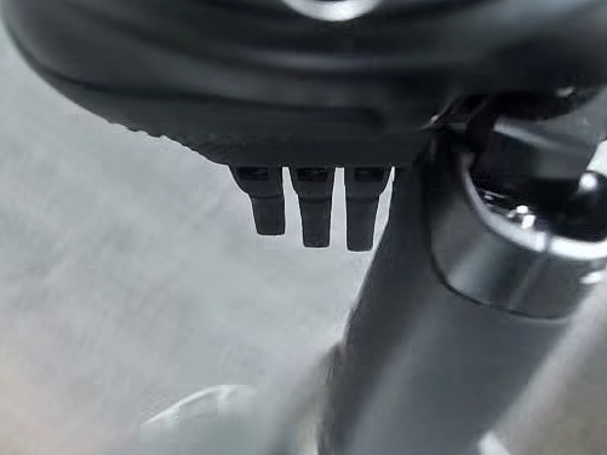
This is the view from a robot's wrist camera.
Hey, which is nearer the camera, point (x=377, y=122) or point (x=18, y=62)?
point (x=377, y=122)
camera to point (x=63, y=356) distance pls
615 millimeters
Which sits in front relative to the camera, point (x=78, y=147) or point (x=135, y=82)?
point (x=135, y=82)
